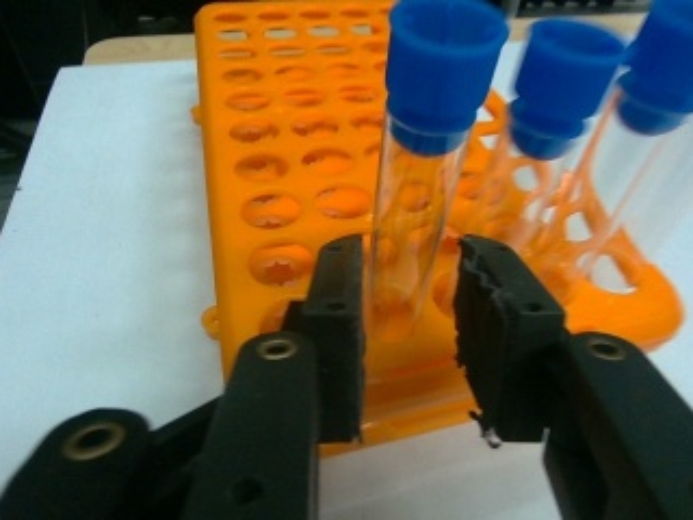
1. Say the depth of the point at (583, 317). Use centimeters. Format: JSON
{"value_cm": 12.1}
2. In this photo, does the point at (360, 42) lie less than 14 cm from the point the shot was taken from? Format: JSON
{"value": false}
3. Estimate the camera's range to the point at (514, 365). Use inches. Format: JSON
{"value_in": 2.9}
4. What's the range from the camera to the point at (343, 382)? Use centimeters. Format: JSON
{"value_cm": 7.7}
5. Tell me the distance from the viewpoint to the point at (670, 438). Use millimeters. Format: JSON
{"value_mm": 51}
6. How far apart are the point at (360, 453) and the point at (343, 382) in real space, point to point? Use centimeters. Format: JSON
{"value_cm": 7.5}
